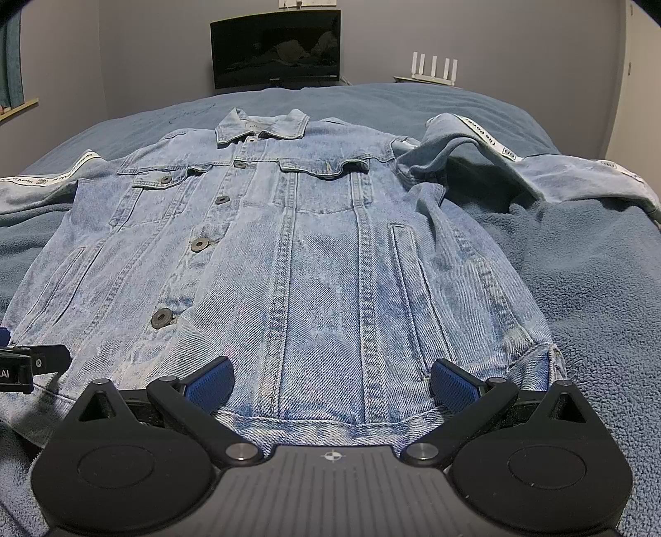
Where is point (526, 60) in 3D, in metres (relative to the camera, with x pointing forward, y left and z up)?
(1.321, -1.262, 1.535)

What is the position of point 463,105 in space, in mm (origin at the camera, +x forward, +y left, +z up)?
(767, -393, 571)

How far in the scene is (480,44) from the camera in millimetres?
1329

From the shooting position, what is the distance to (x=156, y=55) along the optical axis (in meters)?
1.385

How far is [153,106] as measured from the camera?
5.371ft

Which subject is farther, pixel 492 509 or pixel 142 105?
pixel 142 105

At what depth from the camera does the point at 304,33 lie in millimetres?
1317

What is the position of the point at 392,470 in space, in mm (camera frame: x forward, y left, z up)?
(55, -12, -35)

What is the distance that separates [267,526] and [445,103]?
3.320 ft

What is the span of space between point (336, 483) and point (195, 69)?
225.7 cm

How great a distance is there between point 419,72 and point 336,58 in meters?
0.518

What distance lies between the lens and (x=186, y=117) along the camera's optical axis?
0.721m

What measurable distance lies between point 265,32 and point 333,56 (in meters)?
0.431

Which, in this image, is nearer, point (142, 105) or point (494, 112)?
point (494, 112)

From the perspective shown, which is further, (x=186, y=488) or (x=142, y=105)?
(x=142, y=105)

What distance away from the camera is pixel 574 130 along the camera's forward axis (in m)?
1.557

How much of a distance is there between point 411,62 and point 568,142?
1.297 meters

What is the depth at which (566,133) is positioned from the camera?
159.1 cm

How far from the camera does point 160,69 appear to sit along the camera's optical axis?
1.463m

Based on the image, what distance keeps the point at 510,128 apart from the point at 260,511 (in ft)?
3.041

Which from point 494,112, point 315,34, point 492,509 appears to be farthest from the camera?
point 315,34

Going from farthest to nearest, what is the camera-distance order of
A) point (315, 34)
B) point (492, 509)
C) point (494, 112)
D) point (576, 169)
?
point (315, 34) → point (494, 112) → point (576, 169) → point (492, 509)

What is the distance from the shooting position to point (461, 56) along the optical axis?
1411 mm
